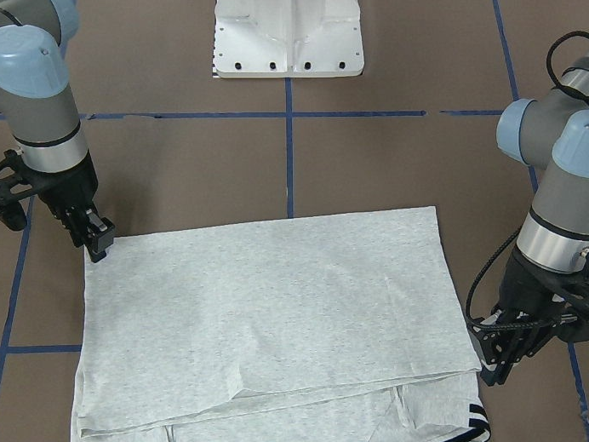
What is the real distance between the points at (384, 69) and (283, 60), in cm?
18.1
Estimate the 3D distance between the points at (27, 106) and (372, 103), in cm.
56.9
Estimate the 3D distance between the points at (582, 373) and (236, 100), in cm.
70.2
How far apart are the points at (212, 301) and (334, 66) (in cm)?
47.8
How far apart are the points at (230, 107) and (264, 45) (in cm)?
13.7
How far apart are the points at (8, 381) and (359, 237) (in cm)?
53.0
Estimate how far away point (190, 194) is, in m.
0.924
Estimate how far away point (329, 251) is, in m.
0.888
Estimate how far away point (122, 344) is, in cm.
79.4
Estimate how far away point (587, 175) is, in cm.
54.8
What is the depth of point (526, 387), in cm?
81.9
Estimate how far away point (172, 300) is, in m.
0.836
